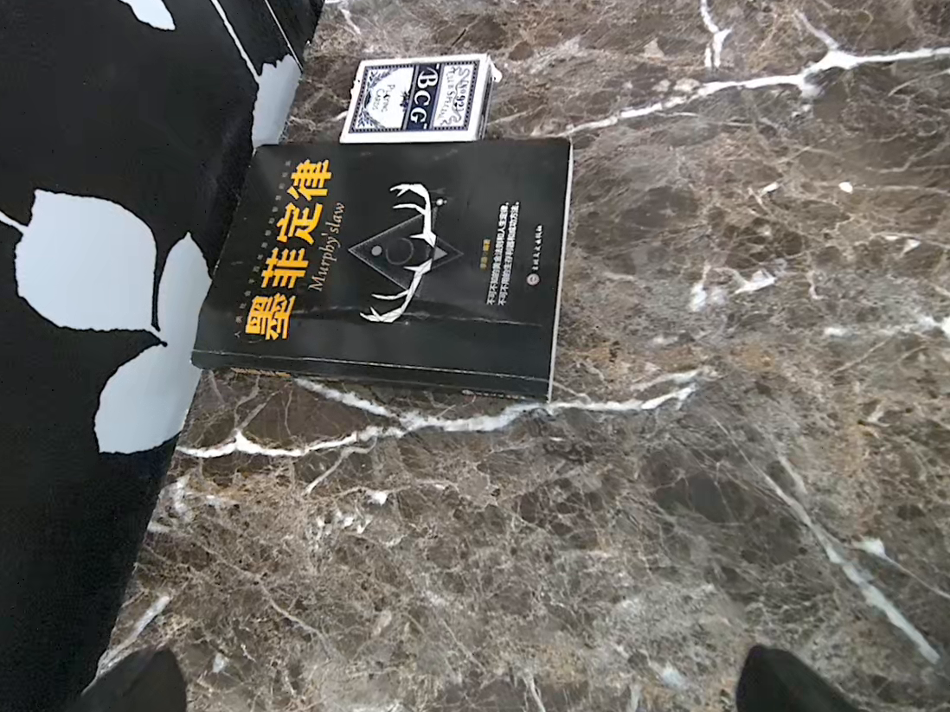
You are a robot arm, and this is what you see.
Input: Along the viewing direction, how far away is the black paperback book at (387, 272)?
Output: approx. 33.1 cm
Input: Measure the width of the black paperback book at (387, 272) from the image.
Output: approx. 14.5 cm
